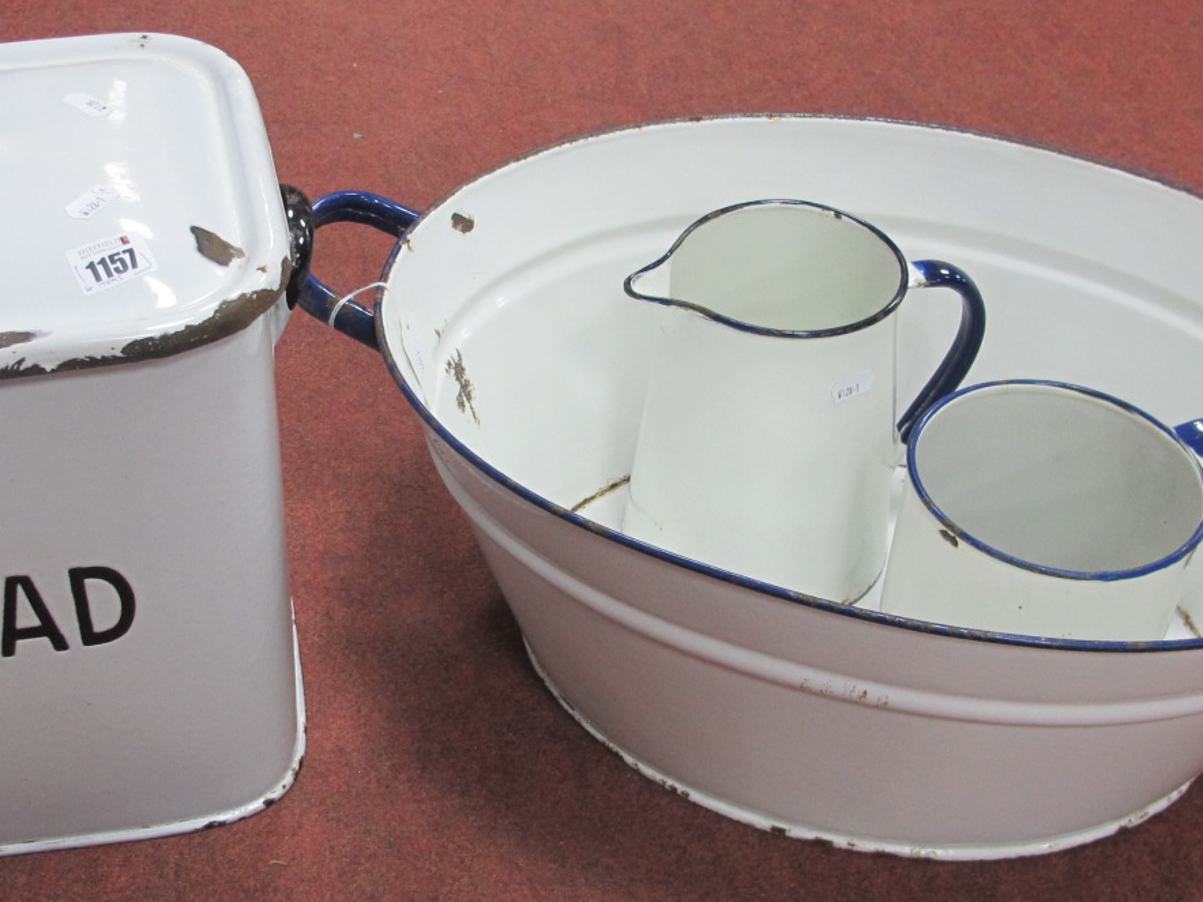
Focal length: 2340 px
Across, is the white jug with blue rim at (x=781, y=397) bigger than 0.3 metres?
No.
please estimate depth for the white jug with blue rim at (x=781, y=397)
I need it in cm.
109.1 centimetres from the camera.
